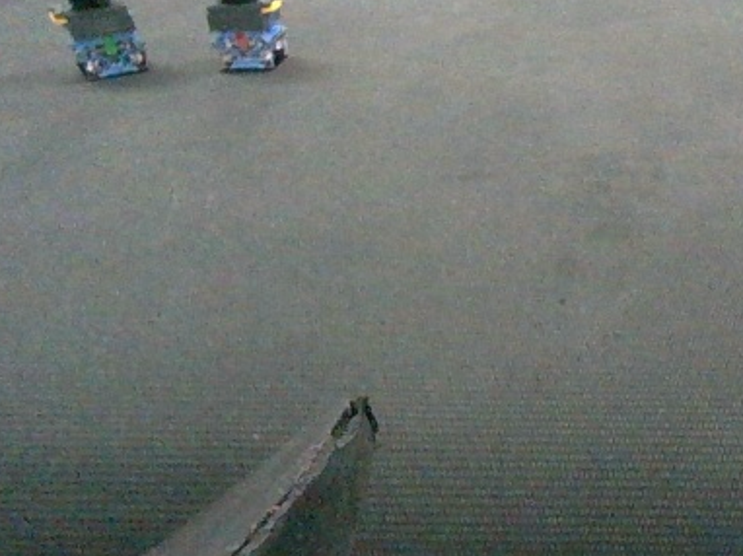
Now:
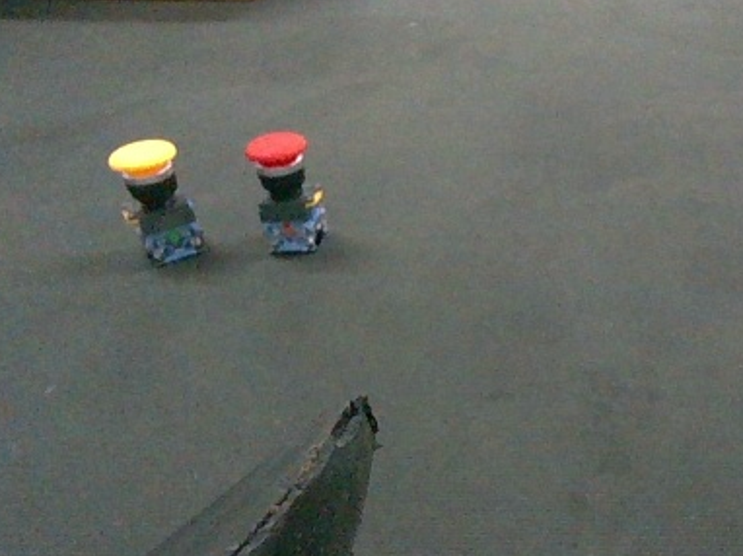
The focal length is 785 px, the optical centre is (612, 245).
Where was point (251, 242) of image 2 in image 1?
[202, 63]
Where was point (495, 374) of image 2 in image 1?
[471, 159]
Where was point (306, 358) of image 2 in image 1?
[251, 148]
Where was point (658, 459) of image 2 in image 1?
[665, 227]
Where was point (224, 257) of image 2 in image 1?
[169, 75]
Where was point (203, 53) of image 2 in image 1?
out of view
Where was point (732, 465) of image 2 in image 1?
out of view
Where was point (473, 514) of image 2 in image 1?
[438, 272]
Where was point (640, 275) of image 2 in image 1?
[642, 88]
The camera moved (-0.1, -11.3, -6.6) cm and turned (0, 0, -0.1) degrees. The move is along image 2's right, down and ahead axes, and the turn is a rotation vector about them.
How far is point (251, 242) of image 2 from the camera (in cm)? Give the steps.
In image 1: (202, 63)
Lens distortion: small
Corrected for the turn = (202, 63) rotated by (0, 0, 0.1) degrees = (202, 62)
Disparity in y = 62 − 242 = -180 px
Pixels from centre = 62 − 245 = -183 px
Depth = (focal length × move down − pixels from centre × move ahead) / disparity = (785 × (-11.3) − (-183) × (-6.6)) / (-180) = (-8870.5 − 1207.8) / (-180) = -10078.3 / (-180) = 56.0 cm
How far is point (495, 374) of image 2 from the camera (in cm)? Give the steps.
In image 1: (471, 159)
Lens distortion: small
Corrected for the turn = (471, 159) rotated by (0, 0, 0.1) degrees = (471, 159)
Disparity in y = 159 − 374 = -215 px
Pixels from centre = 159 − 245 = -86 px
Depth = (focal length × move down − pixels from centre × move ahead) / disparity = (785 × (-11.3) − (-86) × (-6.6)) / (-215) = (-8870.5 − 567.6) / (-215) = -9438.1 / (-215) = 43.9 cm
